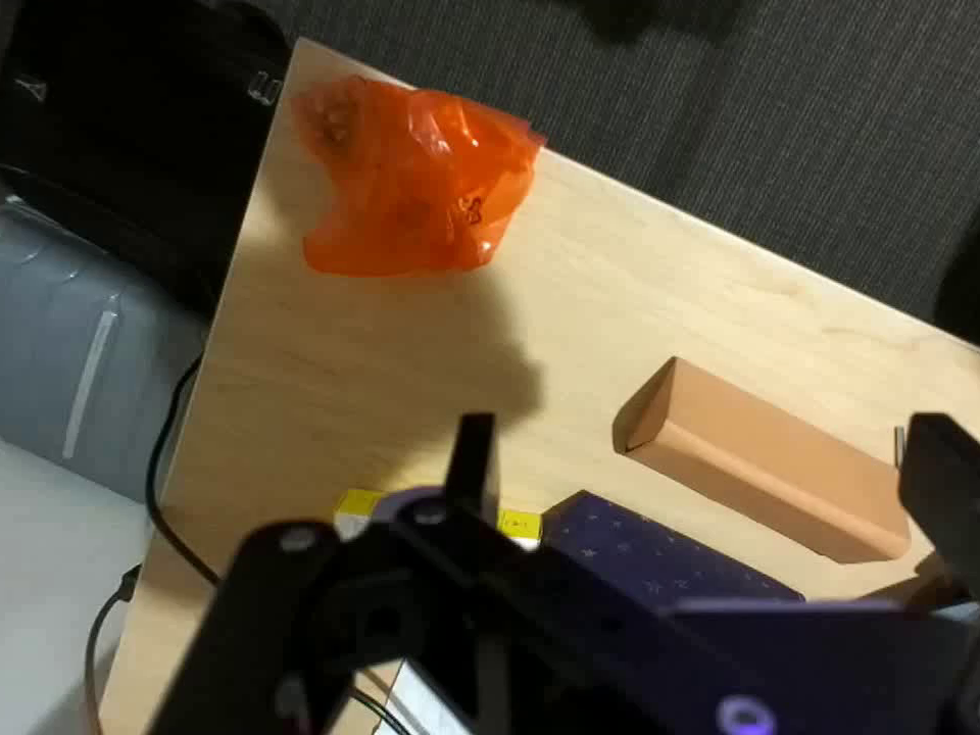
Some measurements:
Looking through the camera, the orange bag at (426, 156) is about 16.4 in away.
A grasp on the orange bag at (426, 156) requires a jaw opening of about 4.5 in.
